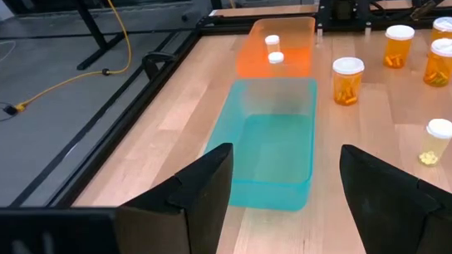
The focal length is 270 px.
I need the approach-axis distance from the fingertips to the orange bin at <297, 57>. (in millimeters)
~377 millimeters
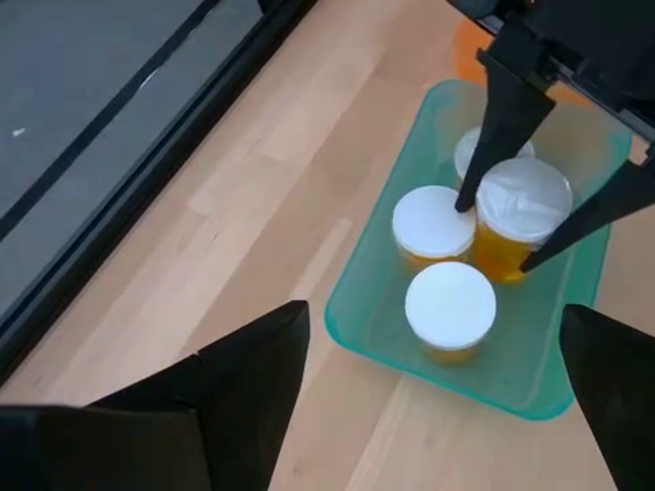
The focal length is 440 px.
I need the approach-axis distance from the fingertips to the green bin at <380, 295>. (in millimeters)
~174 millimeters
